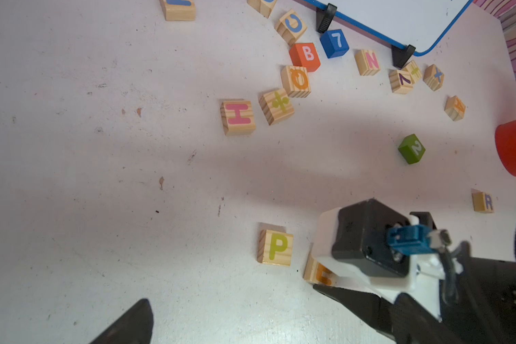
1. Horizontal and vertical move so the jaws point at the block at <178, 8>?
left by 3.2 inches, up by 5.1 inches
2. The gripper must shift which way to line up with the green cube at <411, 149>, left or right?
right
3. How far left or right should I steer the arm to line up with the blue cube at <334, 42>?
right by 3.7 inches
4. In the wrist image, what vertical offset does the blue cube at <334, 42> have from the end effector's pointing axis?
up by 4.1 inches
5. how far ahead along the gripper direction is the block at <178, 8>
about 8.3 inches
6. How far forward is the green cube at <411, 149>, measured from the fingertips along where the gripper points?
about 9.8 inches
7. depth of the blue cube at <334, 42>
about 12.0 inches
